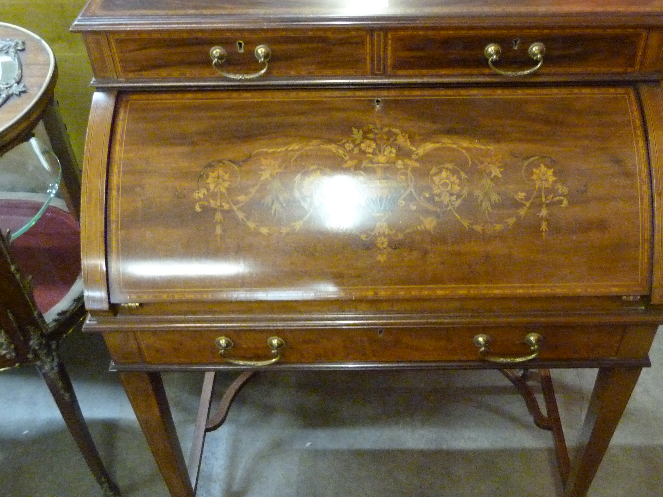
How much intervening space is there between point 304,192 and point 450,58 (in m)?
0.32

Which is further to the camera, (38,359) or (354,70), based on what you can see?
(38,359)

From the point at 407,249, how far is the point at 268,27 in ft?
1.31

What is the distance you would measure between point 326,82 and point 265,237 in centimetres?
27

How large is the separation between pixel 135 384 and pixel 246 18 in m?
0.66

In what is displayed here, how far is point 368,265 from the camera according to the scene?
1.07 meters

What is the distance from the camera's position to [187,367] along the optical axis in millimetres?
1199

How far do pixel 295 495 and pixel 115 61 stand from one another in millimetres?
1136

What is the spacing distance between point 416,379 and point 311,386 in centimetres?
30

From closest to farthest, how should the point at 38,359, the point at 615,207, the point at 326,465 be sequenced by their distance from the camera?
the point at 615,207, the point at 38,359, the point at 326,465

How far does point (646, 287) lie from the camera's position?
1.04m

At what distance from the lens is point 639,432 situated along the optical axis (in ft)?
5.86

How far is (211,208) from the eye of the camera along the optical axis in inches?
43.1

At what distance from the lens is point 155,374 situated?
1.26 m

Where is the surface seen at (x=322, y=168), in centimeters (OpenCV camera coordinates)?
(-1, -13, 109)

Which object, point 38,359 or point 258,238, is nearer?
point 258,238

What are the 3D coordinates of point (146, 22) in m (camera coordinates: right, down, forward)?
(-0.28, -0.34, 1.05)

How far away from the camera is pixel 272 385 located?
2.00 meters

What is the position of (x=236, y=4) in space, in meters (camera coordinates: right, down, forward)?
(-0.15, -0.39, 1.09)

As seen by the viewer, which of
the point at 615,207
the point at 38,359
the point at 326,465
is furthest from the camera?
the point at 326,465

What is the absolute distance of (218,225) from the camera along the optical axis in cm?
109

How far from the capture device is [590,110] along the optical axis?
1.08 metres

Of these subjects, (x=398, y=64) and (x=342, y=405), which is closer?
(x=398, y=64)
